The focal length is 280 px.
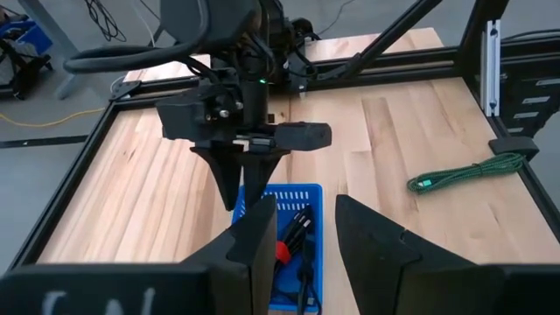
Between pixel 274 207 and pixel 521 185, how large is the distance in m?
0.448

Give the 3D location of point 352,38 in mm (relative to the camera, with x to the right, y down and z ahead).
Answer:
(166, -291, 671)

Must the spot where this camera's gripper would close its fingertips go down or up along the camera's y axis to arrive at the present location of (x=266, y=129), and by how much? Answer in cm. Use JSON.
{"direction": "up", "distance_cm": 4.7}

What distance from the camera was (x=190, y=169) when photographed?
50.0 cm

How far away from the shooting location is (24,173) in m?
1.847

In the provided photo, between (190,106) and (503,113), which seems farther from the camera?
(503,113)

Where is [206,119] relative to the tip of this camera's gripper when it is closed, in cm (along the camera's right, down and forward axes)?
(-7.0, -5.1, 11.5)

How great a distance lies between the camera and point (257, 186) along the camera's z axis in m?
0.286

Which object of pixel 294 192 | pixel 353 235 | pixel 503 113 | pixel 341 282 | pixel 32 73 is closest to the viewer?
pixel 353 235

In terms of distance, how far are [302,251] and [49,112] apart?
2706 mm

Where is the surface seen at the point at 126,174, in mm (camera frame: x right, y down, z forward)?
(-285, 26, 515)

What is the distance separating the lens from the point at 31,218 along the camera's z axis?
1610 mm

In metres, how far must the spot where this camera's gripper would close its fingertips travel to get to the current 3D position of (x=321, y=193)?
0.261

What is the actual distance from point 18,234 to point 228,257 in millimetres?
2114

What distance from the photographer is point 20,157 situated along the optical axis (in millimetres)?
1952

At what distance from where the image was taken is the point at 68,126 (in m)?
2.091

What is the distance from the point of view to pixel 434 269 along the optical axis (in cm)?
5.3

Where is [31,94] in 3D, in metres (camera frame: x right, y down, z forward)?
(-2.180, -0.577, 2.442)

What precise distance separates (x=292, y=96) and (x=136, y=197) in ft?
1.135

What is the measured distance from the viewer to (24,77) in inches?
96.04

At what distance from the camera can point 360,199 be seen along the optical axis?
0.415 metres

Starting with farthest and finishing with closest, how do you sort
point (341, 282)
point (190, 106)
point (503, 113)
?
1. point (503, 113)
2. point (341, 282)
3. point (190, 106)

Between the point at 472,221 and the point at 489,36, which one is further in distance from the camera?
the point at 489,36

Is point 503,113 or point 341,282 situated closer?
point 341,282

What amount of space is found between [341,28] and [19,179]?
258.0cm

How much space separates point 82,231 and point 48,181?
5.738ft

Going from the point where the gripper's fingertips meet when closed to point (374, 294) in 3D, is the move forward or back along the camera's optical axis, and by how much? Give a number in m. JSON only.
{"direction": "back", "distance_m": 0.037}
